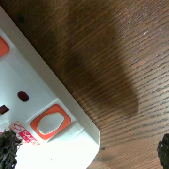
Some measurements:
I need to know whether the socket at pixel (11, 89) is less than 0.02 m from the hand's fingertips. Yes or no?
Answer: no
